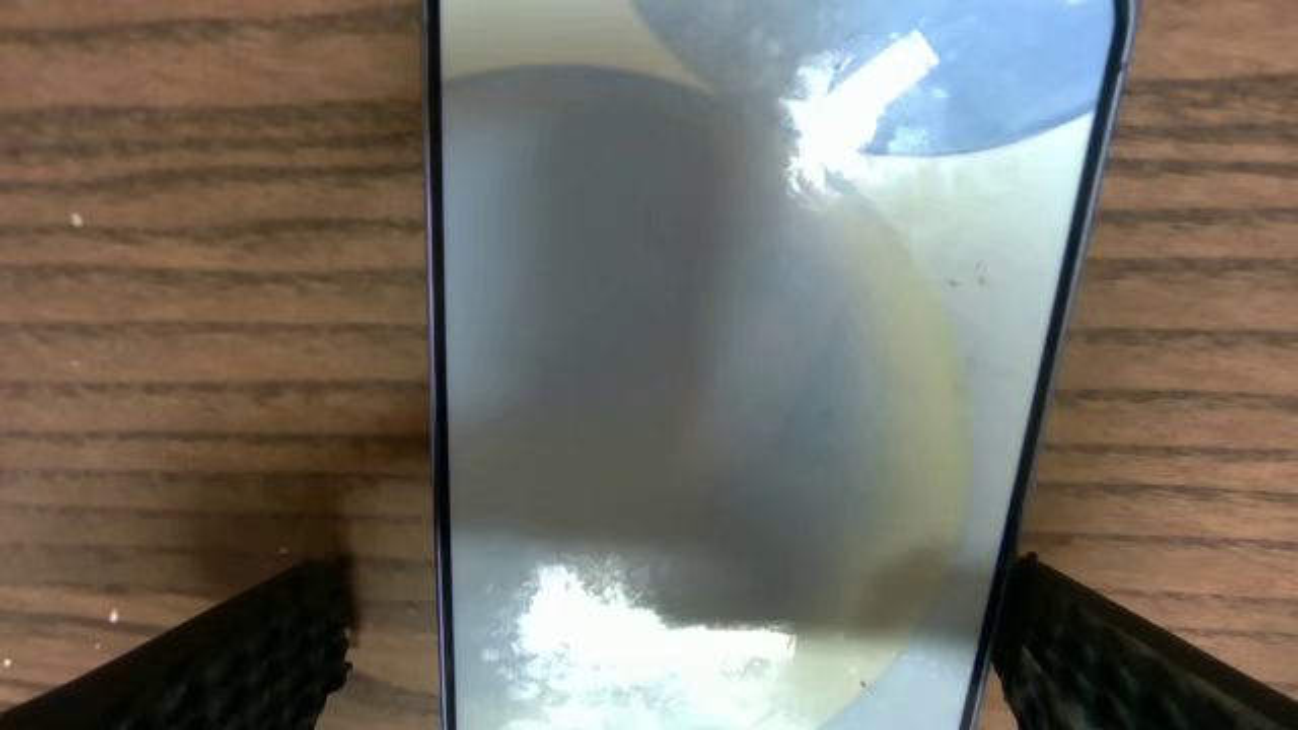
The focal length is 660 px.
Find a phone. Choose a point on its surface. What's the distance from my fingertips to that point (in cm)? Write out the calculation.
Where the fingertips would meet: at (644, 599), depth ≈ 9.5 cm
Phone: at (763, 189), depth ≈ 7.2 cm
Ahead = object depth - fingertip depth = 7.2 - 9.5 = -2.3 cm
Right of the fingertips ≈ 1.3 cm
Down from the fingertips ≈ -5.3 cm
Total distance = sqrt(ahead^2 + right^2 + down^2) = sqrt((-2.3)^2 + 1.3^2 + (-5.3)^2) = 5.9 cm
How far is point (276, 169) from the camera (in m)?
0.081
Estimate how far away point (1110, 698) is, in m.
0.066
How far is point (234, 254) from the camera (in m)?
0.084
